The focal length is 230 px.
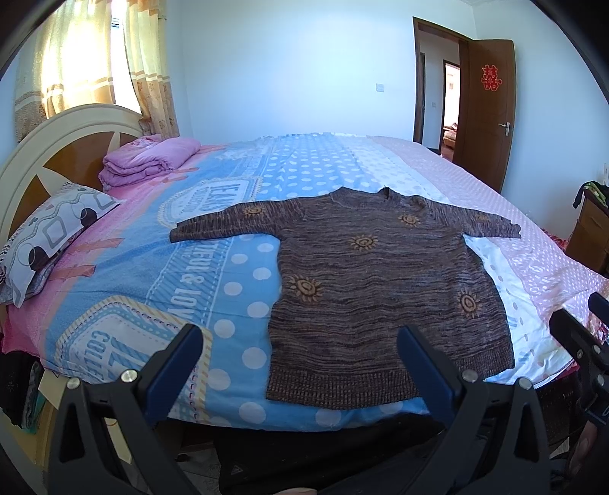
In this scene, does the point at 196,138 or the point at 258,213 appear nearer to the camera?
the point at 258,213

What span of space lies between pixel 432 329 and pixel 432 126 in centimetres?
462.5

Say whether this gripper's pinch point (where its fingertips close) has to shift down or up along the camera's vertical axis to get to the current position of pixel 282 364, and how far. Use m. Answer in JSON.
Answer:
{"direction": "down", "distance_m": 0.091}

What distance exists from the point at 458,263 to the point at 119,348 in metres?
0.58

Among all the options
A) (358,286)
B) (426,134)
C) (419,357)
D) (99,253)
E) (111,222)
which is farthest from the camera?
(426,134)

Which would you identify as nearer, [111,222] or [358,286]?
[358,286]

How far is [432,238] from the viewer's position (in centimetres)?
42.3

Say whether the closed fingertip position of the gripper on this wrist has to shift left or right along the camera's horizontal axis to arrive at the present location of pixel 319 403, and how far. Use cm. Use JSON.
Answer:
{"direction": "right", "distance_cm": 2.5}

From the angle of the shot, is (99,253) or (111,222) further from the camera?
(111,222)

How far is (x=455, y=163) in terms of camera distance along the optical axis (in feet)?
7.83

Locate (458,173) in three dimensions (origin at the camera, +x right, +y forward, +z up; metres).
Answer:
(0.724, 0.814, 0.388)

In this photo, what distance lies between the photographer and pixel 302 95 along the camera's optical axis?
1.94 m

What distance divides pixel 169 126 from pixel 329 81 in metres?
1.59

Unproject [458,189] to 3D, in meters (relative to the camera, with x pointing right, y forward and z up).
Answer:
(0.580, 0.662, 0.253)

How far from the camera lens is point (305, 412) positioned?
223 millimetres

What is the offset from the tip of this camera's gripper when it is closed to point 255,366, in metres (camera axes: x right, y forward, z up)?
(-0.051, 0.130, -0.096)

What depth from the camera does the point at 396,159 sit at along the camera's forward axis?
902 millimetres

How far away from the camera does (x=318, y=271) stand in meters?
0.37

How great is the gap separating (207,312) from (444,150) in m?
4.97

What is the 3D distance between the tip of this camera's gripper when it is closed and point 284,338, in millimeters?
153

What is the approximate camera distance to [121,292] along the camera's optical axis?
0.33 metres

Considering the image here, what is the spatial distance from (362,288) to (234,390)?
225 mm

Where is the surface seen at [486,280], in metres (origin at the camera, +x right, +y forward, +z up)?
(0.346, 0.322, -0.038)

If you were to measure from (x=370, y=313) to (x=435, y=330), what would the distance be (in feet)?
0.33

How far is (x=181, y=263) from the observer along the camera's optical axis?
0.40 meters

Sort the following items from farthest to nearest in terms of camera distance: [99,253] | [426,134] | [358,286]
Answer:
1. [426,134]
2. [99,253]
3. [358,286]

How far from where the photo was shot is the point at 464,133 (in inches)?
80.31
